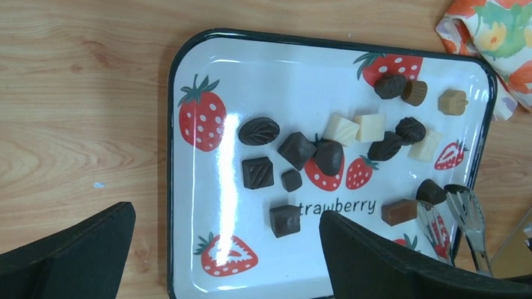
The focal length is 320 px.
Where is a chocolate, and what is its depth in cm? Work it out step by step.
Position in the image: (260, 130)
Endpoints: (239, 131), (279, 131)
Size in pixels = 279 - 239 = 40 px
True size ≈ 3.6 cm
Distance from the camera = focal length * true size / size in pixels = 320 * 3.6 / 40 = 28.8 cm
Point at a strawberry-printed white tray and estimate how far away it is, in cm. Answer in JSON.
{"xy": [248, 75], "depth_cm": 27.9}
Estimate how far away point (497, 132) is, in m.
0.39
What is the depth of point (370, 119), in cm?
30.9
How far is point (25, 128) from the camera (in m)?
0.25
